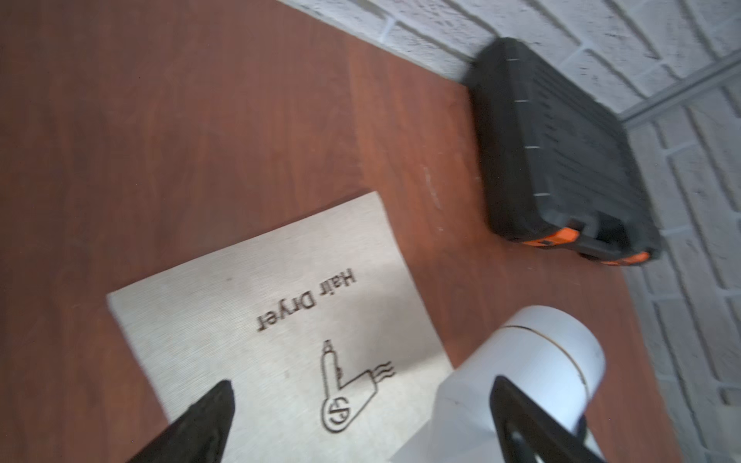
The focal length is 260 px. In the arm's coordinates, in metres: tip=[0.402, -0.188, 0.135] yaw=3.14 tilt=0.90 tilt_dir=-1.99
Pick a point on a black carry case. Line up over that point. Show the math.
Black carry case: at (564, 190)
Where the gripper would land: (292, 358)
Error right in the picture ≈ 0.294 m
Error up in the picture ≈ 0.168 m
Picture right, in the arm's axes = (cos(yaw), sin(yaw)) = (cos(3.14), sin(3.14)) = (-1.000, 0.002)
Picture up, in the arm's axes = (-sin(yaw), cos(yaw)) = (-0.002, -1.000)
Move = error right · picture right + error up · picture up = 0.294 · (-1.000, 0.002) + 0.168 · (-0.002, -1.000) = (-0.294, -0.167) m
New position = tip + move = (0.402, -0.188) + (-0.294, -0.167) = (0.108, -0.355) m
Distance to move = √((-0.294)² + (-0.167)²) = 0.338 m
Already lined up (within 0.02 m)? 0.338 ≥ 0.02, so no
